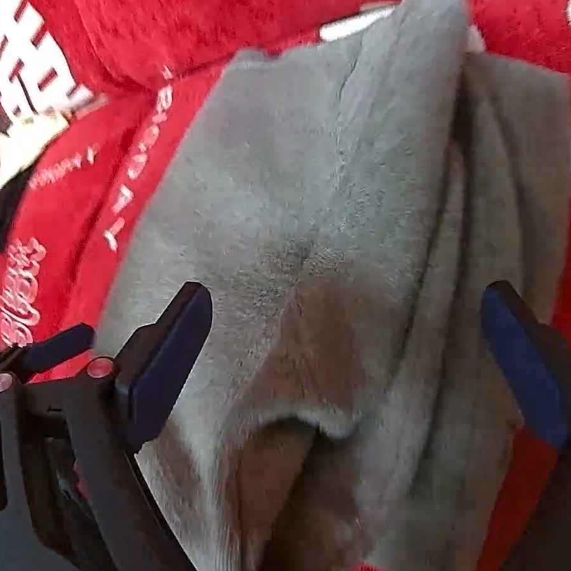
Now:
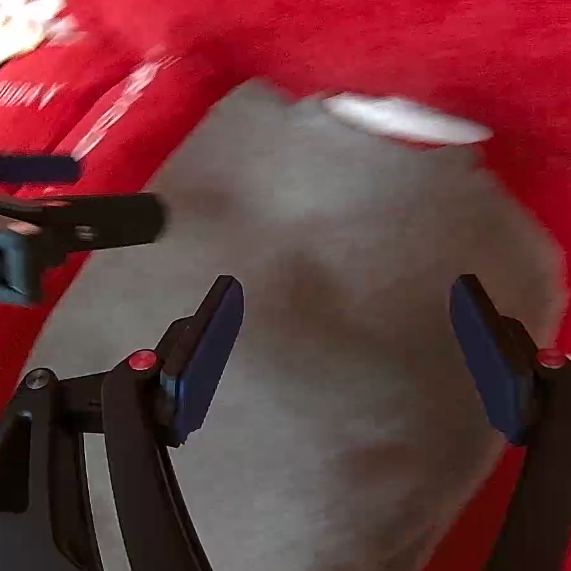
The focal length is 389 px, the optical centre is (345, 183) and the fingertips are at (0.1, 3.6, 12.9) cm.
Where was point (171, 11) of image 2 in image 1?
[165, 27]
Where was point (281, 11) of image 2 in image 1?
out of view
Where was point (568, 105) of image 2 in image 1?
out of view
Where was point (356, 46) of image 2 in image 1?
out of view
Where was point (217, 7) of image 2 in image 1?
[198, 0]
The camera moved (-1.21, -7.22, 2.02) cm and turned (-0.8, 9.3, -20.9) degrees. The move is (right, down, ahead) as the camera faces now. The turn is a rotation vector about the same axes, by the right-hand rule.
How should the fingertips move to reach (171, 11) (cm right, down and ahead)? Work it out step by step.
Match in image 1: (165, 27)
Lens distortion: too large to triangulate
Depth ≈ 24.9 cm
Right of the camera ≈ -13.0 cm
Down from the camera ≈ -12.8 cm
From the fingertips = (right, down, depth) - fingertips = (-13.0, -12.8, 24.9) - (0.1, 3.6, 12.9) = (-13.1, -16.4, 12.0) cm
Between the fingers? no
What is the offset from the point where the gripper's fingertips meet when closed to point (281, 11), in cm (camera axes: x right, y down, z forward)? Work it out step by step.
Match in image 1: out of view, so can't triangulate
Depth ≈ 20.2 cm
Right of the camera ≈ -3.6 cm
Down from the camera ≈ -9.7 cm
From the fingertips = (right, down, depth) - fingertips = (-3.6, -9.7, 20.2) - (0.1, 3.6, 12.9) = (-3.7, -13.3, 7.3) cm
Between the fingers? no
